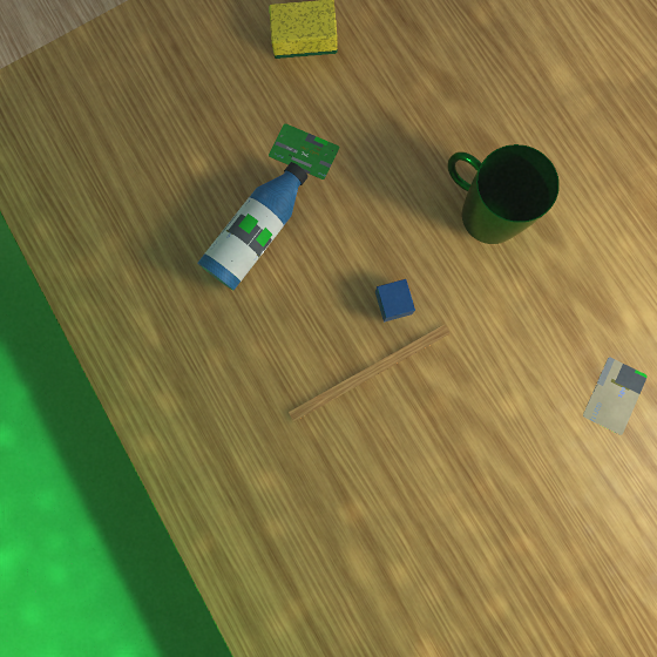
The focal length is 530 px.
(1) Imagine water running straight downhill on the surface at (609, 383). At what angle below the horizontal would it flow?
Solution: About 0°
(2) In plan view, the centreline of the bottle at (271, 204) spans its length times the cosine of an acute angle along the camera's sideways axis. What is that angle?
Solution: About 54°
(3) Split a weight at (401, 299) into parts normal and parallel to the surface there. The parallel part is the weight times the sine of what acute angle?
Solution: About 0°
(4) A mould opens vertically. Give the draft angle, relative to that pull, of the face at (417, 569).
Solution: About 90°
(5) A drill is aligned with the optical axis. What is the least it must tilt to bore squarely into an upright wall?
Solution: About 82°
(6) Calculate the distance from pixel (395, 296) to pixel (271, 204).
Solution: About 195 millimeters
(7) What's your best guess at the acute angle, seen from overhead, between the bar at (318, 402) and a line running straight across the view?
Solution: About 29°
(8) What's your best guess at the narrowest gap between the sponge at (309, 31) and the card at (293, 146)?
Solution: About 100 millimeters
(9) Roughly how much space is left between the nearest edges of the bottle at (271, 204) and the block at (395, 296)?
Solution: About 147 millimeters
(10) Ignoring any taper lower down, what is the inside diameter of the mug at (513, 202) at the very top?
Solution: About 92 millimeters
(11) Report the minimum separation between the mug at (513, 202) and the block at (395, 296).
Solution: About 110 millimeters
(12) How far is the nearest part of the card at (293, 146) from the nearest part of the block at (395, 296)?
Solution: About 173 millimeters
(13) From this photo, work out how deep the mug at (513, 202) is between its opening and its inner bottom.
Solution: About 100 millimeters
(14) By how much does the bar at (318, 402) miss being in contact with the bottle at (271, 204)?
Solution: About 172 millimeters
